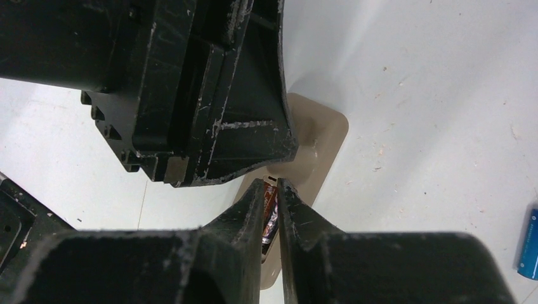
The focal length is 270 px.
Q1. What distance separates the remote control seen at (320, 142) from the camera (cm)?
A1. Estimated at 17.1cm.

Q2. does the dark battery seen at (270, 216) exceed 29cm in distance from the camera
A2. no

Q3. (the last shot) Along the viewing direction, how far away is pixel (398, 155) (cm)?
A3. I'd say 18.3cm.

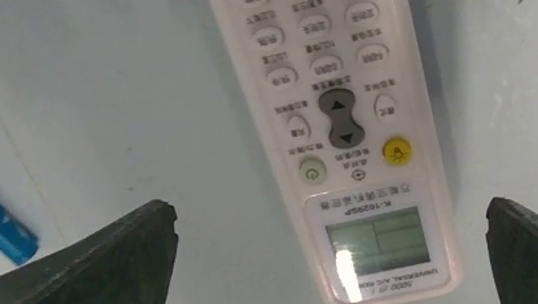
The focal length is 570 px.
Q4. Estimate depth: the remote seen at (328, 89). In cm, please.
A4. Roughly 15.5cm from the viewpoint.

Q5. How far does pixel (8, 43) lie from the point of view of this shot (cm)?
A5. It's roughly 18.4cm from the lens.

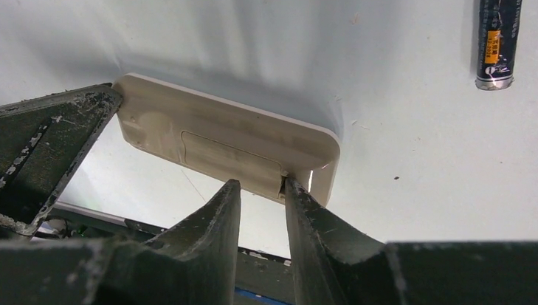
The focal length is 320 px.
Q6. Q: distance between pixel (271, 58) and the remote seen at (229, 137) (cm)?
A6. Somewhere around 4.2cm.

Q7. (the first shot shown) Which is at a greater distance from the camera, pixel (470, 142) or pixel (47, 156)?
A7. Pixel (47, 156), it's more distant.

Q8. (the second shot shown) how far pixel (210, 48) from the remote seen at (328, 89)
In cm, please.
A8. I'd say 4.3cm.

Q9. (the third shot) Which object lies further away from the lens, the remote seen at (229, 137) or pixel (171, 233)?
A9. The remote seen at (229, 137) is the farther one.

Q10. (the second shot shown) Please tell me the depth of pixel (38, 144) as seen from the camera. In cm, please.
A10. Estimated at 20.0cm.

